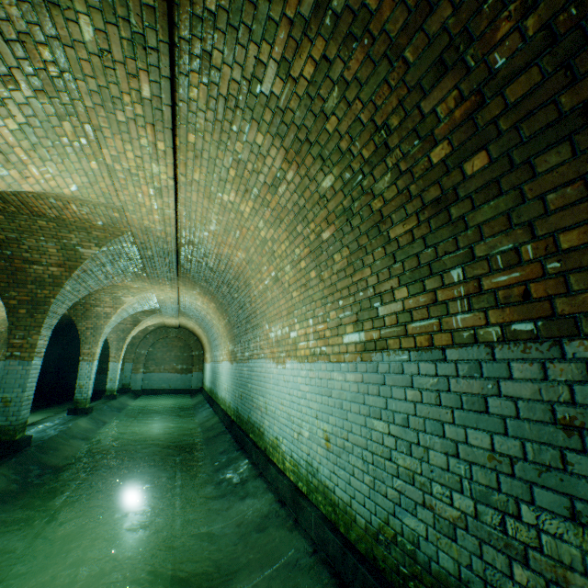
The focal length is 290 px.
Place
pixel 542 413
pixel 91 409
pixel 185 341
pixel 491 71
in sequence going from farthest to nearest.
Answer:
pixel 185 341 → pixel 91 409 → pixel 491 71 → pixel 542 413

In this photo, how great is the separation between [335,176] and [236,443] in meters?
6.37

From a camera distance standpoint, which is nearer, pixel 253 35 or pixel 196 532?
pixel 253 35

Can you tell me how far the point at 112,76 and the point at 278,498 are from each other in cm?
513

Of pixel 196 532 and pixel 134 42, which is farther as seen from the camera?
pixel 196 532

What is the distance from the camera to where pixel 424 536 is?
6.22ft

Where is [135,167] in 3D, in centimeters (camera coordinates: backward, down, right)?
(-385, -165, -207)

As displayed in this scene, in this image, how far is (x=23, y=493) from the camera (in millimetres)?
4742

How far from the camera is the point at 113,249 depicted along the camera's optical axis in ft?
21.3

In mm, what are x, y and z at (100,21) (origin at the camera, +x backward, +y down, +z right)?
(-2207, -2045, -1452)

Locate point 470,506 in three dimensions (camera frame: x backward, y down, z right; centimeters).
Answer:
(-162, 117, 98)

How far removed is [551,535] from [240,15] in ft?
11.6

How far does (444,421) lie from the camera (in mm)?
1824

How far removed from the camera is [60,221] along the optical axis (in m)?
5.54

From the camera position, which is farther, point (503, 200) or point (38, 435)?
point (38, 435)

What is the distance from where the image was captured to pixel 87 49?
2402 millimetres

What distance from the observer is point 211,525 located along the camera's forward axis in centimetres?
393

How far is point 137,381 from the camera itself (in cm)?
1962

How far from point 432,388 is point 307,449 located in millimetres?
2304

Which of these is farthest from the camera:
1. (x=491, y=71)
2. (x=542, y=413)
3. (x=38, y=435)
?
(x=38, y=435)

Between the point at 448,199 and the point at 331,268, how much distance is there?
153cm

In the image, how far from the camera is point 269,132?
2883 millimetres

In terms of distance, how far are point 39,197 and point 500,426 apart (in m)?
6.51
